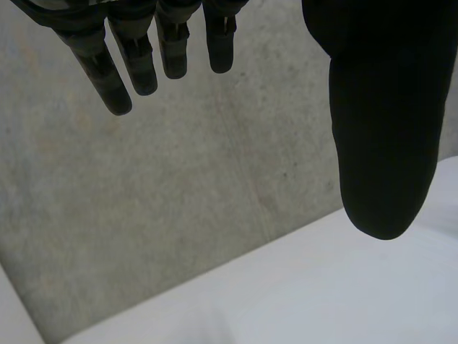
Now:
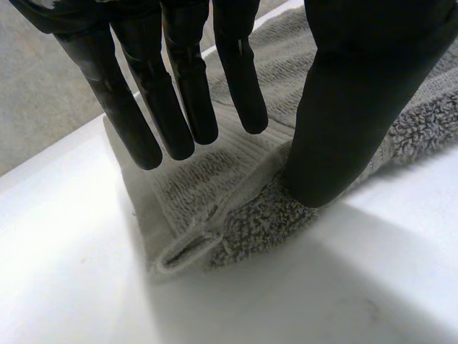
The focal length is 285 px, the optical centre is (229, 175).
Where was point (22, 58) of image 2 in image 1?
[126, 248]
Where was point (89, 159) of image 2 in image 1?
out of view
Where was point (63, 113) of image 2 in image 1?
[141, 287]
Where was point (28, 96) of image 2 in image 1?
[121, 273]
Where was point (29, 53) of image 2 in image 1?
[131, 245]
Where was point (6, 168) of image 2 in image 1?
[89, 323]
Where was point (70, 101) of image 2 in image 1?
[148, 278]
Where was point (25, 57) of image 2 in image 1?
[128, 247]
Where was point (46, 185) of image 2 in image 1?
out of view
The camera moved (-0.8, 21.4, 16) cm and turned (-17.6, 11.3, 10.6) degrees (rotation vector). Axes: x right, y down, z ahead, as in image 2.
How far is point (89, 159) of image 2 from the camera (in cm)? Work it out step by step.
Same point in image 1: out of view, so can't triangulate
Depth by eye ≈ 37.7 cm
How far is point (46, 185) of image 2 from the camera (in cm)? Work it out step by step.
Same point in image 1: out of view, so can't triangulate
Depth by eye ≈ 36.4 cm
